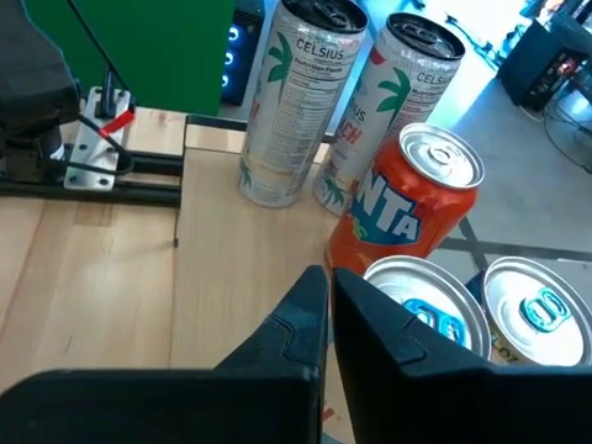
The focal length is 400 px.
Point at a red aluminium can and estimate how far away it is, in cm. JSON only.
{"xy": [415, 197], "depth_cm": 22.0}
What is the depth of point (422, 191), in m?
0.218
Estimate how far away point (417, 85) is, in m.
0.248
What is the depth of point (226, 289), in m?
0.276
